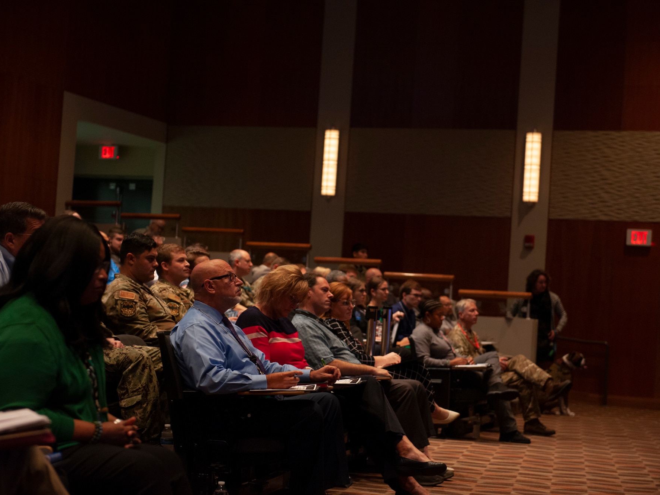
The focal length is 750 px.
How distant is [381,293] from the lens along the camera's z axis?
6474mm

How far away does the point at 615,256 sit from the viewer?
32.4 feet

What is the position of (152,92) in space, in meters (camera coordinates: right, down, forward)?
(-2.64, -2.30, 11.12)

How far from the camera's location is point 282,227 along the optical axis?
11.0 meters

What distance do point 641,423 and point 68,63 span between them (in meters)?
7.97

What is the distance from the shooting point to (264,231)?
436 inches

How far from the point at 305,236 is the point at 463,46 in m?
3.51

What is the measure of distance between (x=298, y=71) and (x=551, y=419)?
20.3 feet

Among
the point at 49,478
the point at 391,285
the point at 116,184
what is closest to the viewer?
the point at 49,478

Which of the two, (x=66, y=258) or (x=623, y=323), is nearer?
(x=66, y=258)

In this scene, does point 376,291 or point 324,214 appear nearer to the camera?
point 376,291

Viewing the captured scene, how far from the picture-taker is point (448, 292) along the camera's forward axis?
838 centimetres

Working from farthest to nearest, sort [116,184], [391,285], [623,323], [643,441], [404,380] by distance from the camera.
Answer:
[116,184]
[623,323]
[391,285]
[643,441]
[404,380]

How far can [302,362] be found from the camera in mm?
3679

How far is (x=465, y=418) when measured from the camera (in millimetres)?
6010

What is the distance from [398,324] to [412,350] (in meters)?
1.57

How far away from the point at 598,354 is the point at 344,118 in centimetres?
480

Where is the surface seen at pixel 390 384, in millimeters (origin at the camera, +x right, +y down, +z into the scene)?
(337, 768, 4186)

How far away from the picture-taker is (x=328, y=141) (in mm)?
10813

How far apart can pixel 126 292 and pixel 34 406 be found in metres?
2.23

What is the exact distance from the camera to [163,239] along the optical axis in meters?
8.92

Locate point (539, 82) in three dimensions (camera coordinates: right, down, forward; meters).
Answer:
(2.87, -2.26, 10.24)

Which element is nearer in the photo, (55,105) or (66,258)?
(66,258)
